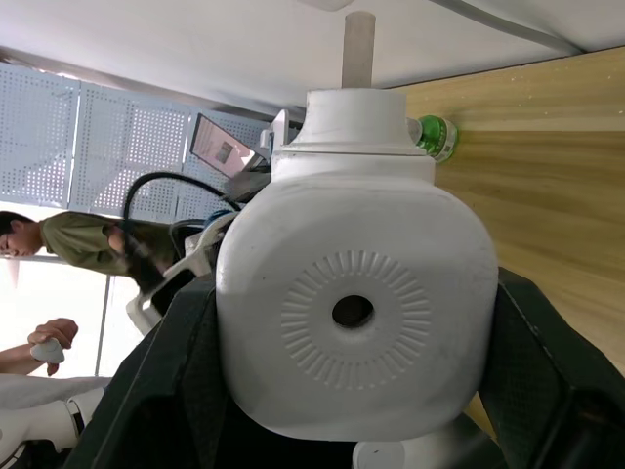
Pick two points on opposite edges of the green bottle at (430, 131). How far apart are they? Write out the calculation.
Physical size ≈ 4.9 cm
Opposite edges: (417, 120), (453, 150)
Apparent size = √((453 − 417)² + (150 − 120)²) = 47 px
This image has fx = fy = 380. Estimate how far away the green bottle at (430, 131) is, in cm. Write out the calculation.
Distance from the camera = focal length × physical size / apparent size = 380 × 4.9 / 47 = 39.6 cm
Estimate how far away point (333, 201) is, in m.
0.071
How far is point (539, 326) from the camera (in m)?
0.066
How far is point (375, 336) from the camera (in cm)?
7.6
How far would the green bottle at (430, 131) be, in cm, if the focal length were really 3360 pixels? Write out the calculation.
Distance from the camera = focal length × physical size / apparent size = 3360 × 4.9 / 47 = 350.3 cm
